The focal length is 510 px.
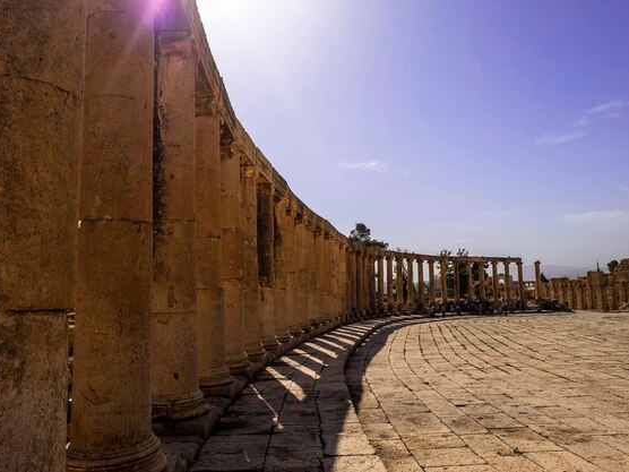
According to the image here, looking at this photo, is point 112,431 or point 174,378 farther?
point 174,378

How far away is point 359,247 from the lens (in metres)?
39.8

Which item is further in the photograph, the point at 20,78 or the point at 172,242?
the point at 172,242

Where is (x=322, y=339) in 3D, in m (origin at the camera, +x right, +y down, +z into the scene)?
(0.37, 4.42, 21.87)

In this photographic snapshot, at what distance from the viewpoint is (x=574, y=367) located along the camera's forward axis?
13975 mm

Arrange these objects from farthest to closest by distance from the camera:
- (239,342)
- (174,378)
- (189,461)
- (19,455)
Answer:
1. (239,342)
2. (174,378)
3. (189,461)
4. (19,455)

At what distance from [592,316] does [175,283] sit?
145 ft

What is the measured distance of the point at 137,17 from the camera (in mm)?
5689

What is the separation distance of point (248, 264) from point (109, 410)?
26.4ft

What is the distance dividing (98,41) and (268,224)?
1107 centimetres

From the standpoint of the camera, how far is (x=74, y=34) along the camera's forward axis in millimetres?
3353

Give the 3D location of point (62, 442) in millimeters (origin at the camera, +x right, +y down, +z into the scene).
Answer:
(-1518, 1243, 3127)

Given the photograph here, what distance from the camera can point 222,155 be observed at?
1163 centimetres

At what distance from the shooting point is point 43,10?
312cm

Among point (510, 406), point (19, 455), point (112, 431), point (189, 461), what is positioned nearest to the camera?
point (19, 455)

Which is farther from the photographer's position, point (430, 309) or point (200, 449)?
point (430, 309)

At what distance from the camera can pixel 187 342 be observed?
23.8ft

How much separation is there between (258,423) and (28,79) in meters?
6.08

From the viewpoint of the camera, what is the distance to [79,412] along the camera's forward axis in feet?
16.8

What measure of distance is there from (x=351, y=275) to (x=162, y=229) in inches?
1258

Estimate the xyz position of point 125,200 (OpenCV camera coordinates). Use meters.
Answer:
(-1.96, -0.36, 5.34)

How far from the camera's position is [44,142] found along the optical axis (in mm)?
3091

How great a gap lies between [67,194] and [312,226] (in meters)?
22.2
